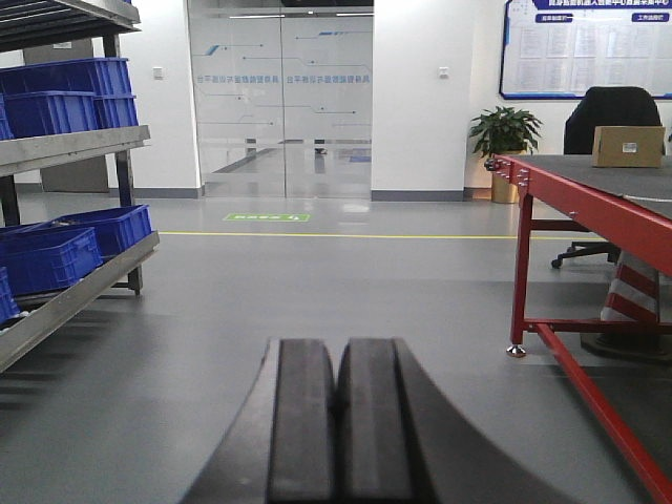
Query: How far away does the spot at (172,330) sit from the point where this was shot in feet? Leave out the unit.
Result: 7.6
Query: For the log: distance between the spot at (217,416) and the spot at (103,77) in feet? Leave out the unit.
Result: 4.8
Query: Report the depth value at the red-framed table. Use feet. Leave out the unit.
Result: 4.7
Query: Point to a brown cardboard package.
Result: (628,146)
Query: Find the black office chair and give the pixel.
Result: (614,110)
